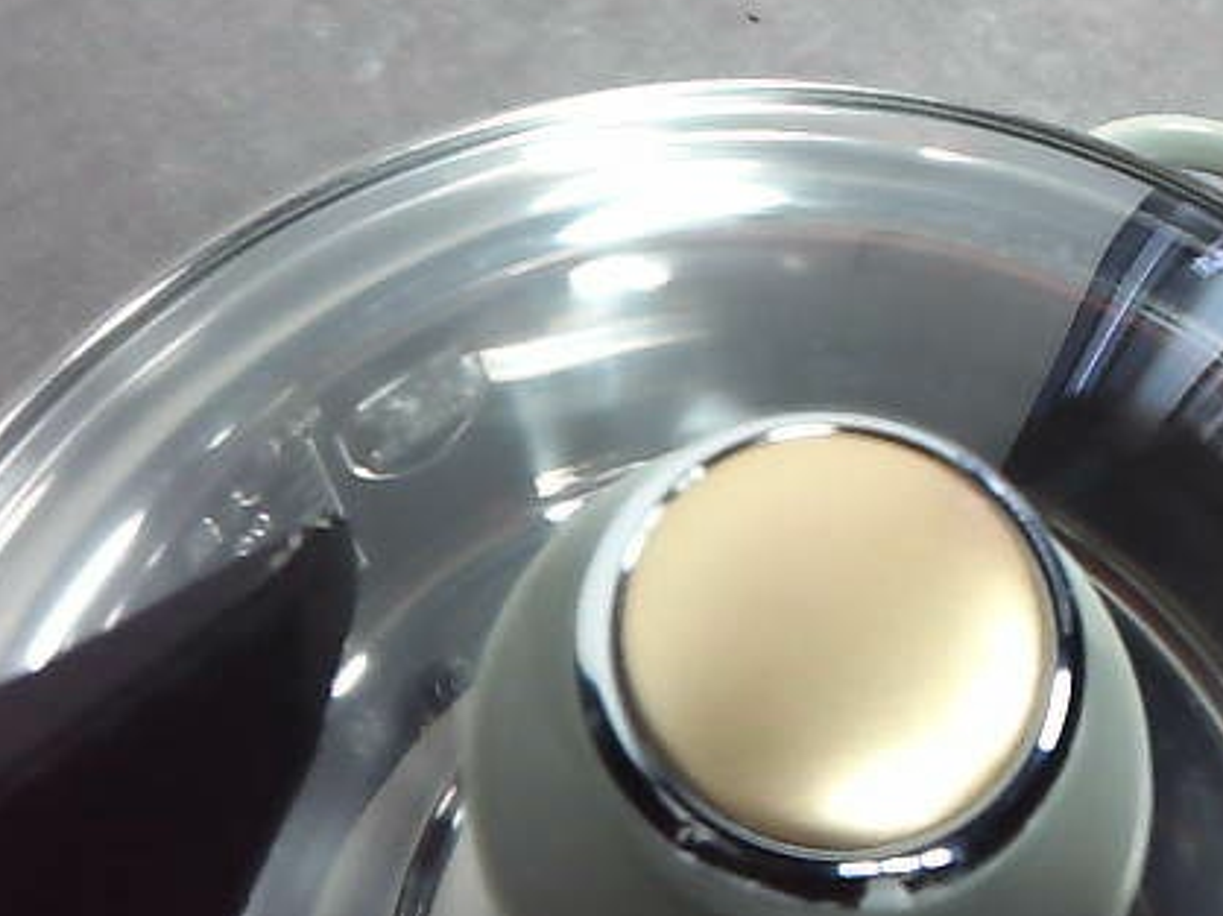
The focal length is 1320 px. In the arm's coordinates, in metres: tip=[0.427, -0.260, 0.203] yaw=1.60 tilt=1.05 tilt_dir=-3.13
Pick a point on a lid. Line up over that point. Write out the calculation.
Lid: pixel (437, 352)
Spot straight below the gripper: (804, 551)
Error right in the picture ≈ -0.056 m
Error up in the picture ≈ 0.062 m
Picture right, in the arm's axes = (cos(yaw), sin(yaw)) = (cos(1.60), sin(1.60)) = (-0.029, 1.000)
Picture up, in the arm's axes = (-sin(yaw), cos(yaw)) = (-1.000, -0.029)
Move = error right * picture right + error up * picture up = -0.056 * (-0.029, 1.000) + 0.062 * (-1.000, -0.029) = (-0.060, -0.058) m
Target = tip + move = (0.427, -0.260) + (-0.060, -0.058) = (0.367, -0.318) m
Length of the move = sqrt((-0.060)^2 + (-0.058)^2) = 0.083 m
Lined up before moving (within 0.02 m)? 0.083 >= 0.02, so no
